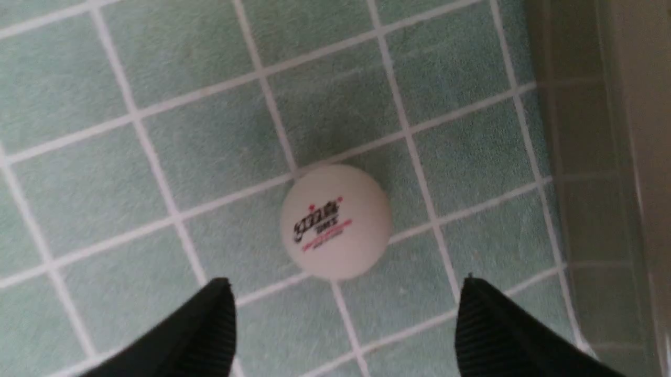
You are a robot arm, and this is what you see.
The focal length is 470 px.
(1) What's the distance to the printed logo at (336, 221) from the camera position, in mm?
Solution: Roughly 149 millimetres.
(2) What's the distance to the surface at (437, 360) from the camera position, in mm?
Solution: Roughly 206 millimetres.
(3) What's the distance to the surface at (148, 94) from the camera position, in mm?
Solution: Roughly 171 millimetres.
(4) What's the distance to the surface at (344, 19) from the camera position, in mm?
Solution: Roughly 179 millimetres.
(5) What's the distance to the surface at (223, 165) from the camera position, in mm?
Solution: Roughly 179 millimetres.
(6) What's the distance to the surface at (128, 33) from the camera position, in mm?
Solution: Roughly 167 millimetres.
